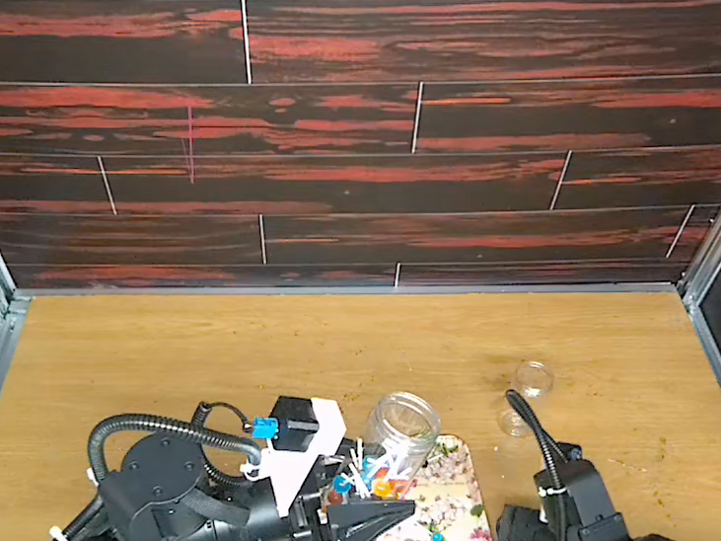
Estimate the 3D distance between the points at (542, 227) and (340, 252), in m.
0.322
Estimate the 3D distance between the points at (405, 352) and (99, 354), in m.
0.487
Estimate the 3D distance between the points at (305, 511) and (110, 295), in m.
0.791
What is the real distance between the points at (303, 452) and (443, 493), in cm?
51.2
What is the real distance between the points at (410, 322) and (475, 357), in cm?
12.2
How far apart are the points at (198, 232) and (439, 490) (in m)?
0.545
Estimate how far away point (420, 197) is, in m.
1.087
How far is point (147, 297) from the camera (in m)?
1.204
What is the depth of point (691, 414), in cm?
107.3
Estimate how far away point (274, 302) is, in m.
1.197
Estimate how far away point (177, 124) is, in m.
0.998
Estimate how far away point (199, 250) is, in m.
1.180
